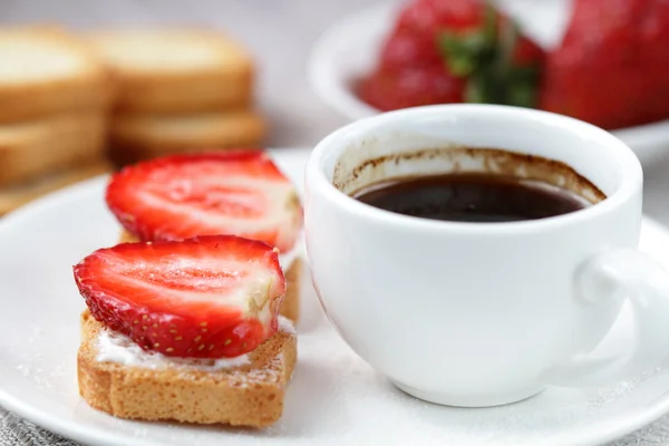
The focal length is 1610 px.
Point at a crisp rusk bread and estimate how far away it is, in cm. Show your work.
Pixel: (188, 385)
Opposite edges: (79, 380), (284, 387)
Size in the image = √((284 − 79)² + (387 − 380)²) = 205 px
True size ≈ 3.6 cm
Depth = focal length × true size ÷ size in the image = 1610 × 3.6 ÷ 205 = 28.3 cm
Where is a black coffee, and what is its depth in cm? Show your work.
Pixel: (472, 197)
Opposite edges: (354, 195), (588, 202)
Size in the image = √((588 − 354)² + (202 − 195)²) = 234 px
True size ≈ 4.6 cm
Depth = focal length × true size ÷ size in the image = 1610 × 4.6 ÷ 234 = 31.6 cm
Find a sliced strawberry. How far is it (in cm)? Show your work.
Pixel: (187, 293)
Opposite edges: (78, 284), (281, 298)
Size in the image = √((281 − 78)² + (298 − 284)²) = 203 px
True size ≈ 3.7 cm
Depth = focal length × true size ÷ size in the image = 1610 × 3.7 ÷ 203 = 29.3 cm
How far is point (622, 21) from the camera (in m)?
0.414
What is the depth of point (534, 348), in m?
0.281
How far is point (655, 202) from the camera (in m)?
0.417
